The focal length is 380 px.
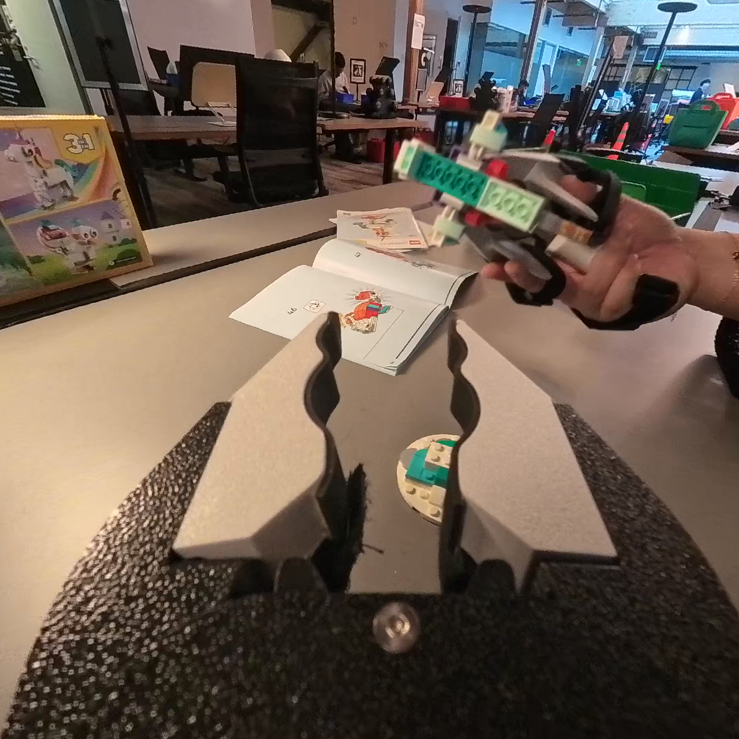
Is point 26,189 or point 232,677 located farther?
point 26,189

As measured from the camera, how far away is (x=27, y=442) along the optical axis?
0.239 metres

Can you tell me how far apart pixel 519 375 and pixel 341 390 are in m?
0.193

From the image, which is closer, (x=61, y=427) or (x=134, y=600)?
(x=134, y=600)

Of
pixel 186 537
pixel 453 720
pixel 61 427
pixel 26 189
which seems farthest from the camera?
pixel 26 189

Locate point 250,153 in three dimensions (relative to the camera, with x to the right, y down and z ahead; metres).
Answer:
(-0.593, -1.106, 1.972)

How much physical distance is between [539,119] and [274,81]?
3.454 m

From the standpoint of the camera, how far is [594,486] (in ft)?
0.233

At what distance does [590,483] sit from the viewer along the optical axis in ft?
0.234

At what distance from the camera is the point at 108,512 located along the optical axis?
0.669 ft

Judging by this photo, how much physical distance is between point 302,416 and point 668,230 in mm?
303

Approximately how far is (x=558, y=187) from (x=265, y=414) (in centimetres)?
22.3

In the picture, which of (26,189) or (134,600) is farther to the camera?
(26,189)

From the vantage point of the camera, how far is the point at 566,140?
3142 mm

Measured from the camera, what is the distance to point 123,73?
5.289ft

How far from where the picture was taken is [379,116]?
10.668 feet

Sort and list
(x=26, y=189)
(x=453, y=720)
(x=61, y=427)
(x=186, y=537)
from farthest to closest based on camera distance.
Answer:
1. (x=26, y=189)
2. (x=61, y=427)
3. (x=186, y=537)
4. (x=453, y=720)

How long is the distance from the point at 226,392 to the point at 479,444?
0.234m

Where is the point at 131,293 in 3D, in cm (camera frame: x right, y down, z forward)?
(-23.2, -7.6, 39.1)

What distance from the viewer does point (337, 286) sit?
0.394 m

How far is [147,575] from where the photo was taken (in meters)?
0.062

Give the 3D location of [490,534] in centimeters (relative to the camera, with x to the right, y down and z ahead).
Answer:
(2.2, 2.9, 6.7)

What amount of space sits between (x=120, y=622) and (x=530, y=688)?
0.180 feet
